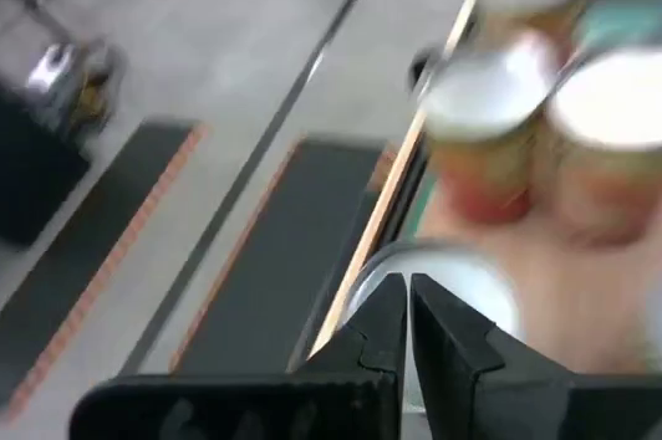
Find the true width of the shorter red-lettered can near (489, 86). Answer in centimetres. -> 6
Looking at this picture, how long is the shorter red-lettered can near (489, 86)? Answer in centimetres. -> 10
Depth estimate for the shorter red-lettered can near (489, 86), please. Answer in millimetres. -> 209
